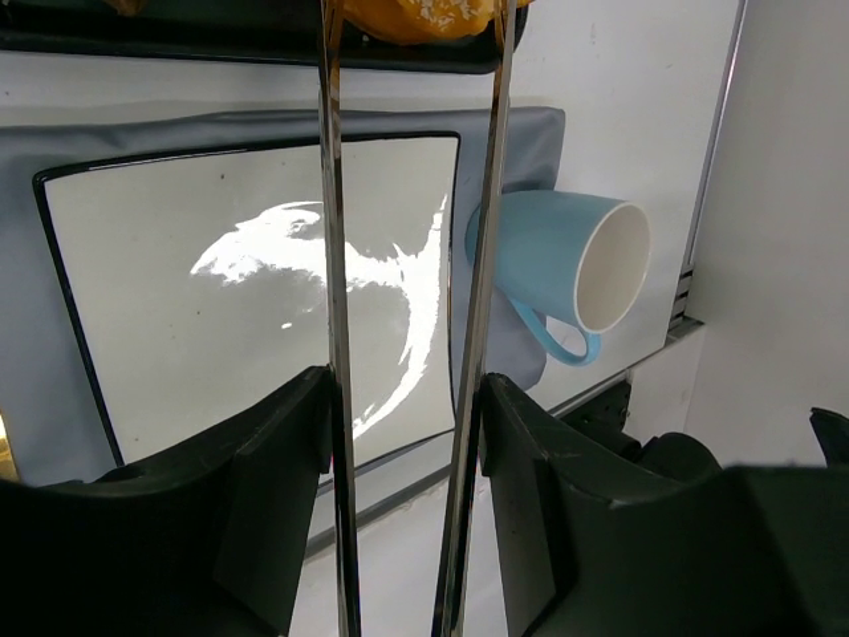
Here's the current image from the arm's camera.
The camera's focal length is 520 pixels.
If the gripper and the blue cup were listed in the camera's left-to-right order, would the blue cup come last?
Yes.
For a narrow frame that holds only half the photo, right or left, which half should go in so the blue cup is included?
Right.
